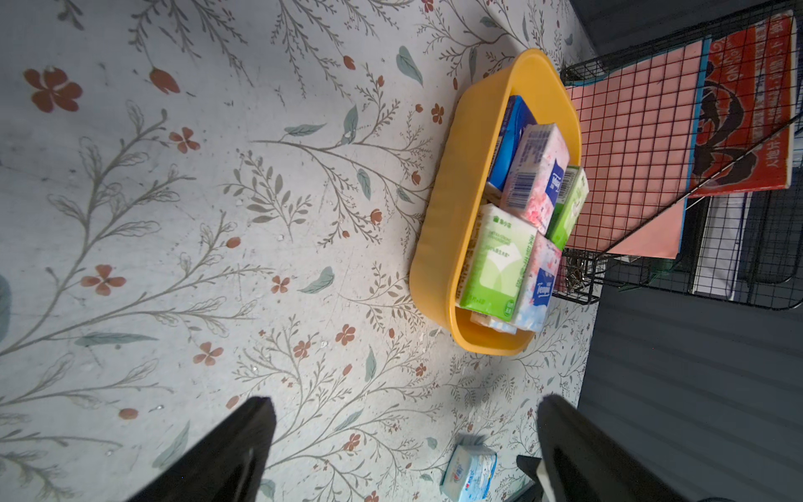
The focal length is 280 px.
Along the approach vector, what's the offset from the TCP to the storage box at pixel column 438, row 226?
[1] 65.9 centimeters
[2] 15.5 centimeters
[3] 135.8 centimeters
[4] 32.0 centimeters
2
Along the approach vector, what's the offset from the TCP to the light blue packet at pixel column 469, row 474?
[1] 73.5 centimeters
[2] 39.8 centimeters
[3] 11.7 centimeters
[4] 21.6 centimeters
3
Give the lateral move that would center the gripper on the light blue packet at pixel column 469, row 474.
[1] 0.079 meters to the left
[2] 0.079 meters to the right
2
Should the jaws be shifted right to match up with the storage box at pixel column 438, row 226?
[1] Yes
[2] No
1
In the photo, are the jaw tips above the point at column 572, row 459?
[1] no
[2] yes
2
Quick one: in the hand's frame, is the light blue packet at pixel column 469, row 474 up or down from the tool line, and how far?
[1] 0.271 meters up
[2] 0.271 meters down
2
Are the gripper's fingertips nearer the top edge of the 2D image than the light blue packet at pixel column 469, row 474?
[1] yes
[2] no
1
